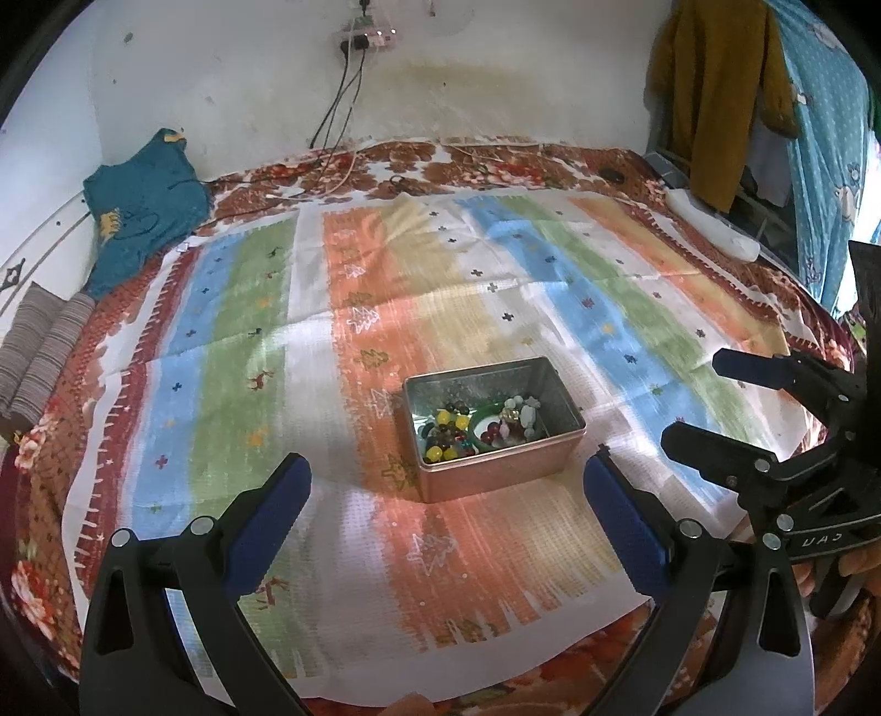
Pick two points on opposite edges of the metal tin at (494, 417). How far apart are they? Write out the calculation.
Real size ≈ 11.2 cm
Edges: (484, 366), (508, 486)
Size in the image = √((508 - 484)² + (486 - 366)²) = 122 px
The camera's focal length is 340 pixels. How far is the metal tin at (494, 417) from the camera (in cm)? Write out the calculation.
Distance = focal length · real size / size in the image = 340 · 11.2 / 122 = 31.2 cm
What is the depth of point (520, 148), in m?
0.977
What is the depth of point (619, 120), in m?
0.979
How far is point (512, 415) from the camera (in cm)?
33.5
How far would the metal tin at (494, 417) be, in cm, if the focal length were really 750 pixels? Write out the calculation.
Distance = focal length · real size / size in the image = 750 · 11.2 / 122 = 68.9 cm
